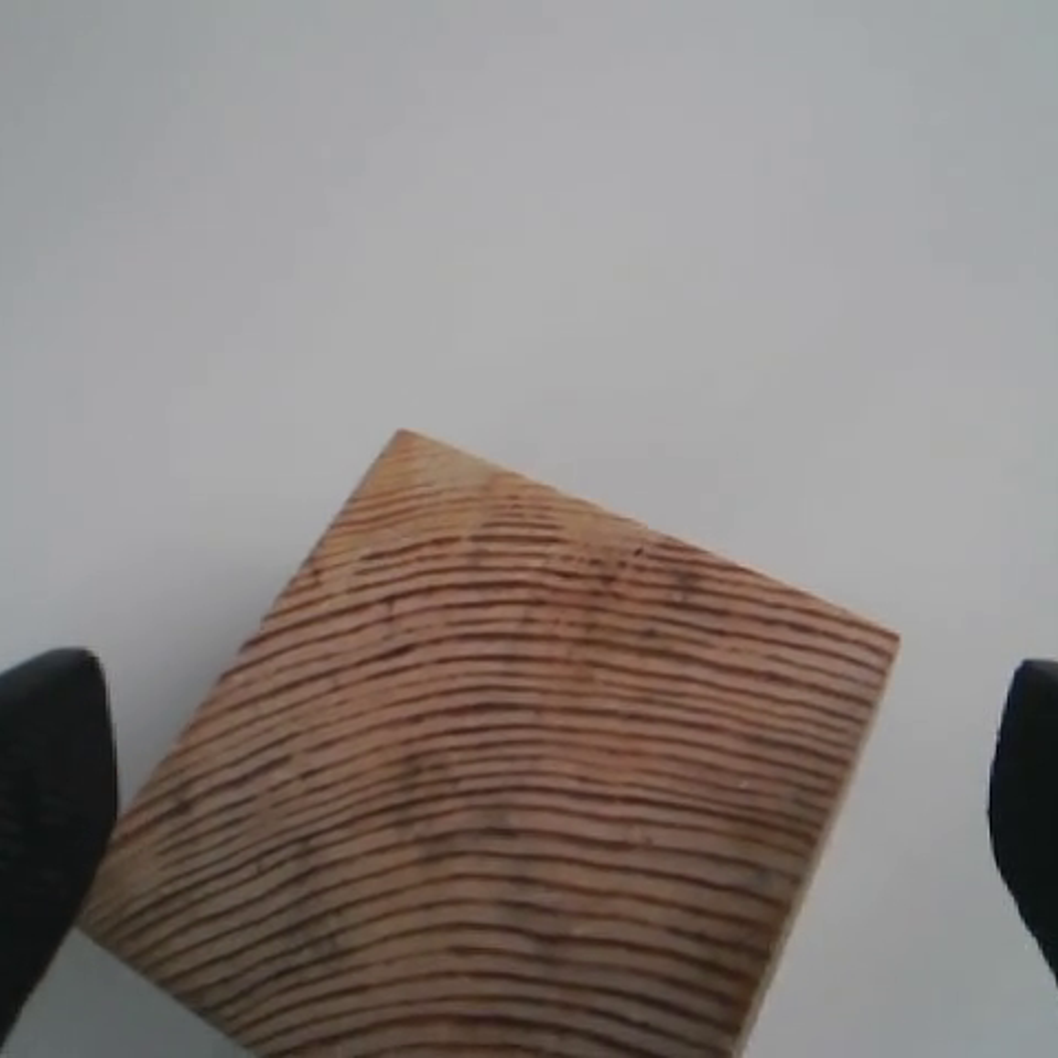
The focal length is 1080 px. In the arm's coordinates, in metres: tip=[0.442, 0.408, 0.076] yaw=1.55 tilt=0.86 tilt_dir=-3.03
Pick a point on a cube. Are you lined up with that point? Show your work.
Cube: at (523, 772)
Spot straight below the gripper: (568, 811)
Gap right in the picture ≈ -0.005 m
Gap up in the picture ≈ 0.005 m
Picture right, in the arm's axes = (cos(yaw), sin(yaw)) = (cos(1.55), sin(1.55)) = (0.021, 1.000)
Picture up, in the arm's axes = (-sin(yaw), cos(yaw)) = (-1.000, 0.021)
Move = gap right × picture right + gap up × picture up = -0.005 × (0.021, 1.000) + 0.005 × (-1.000, 0.021) = (-0.005, -0.005) m
Goal = tip + move = (0.442, 0.408) + (-0.005, -0.005) = (0.437, 0.403) m
Length of the move = √((-0.005)² + (-0.005)²) = 0.007 m
Lined up (within 0.02 m)? 0.007 < 0.02, so yes
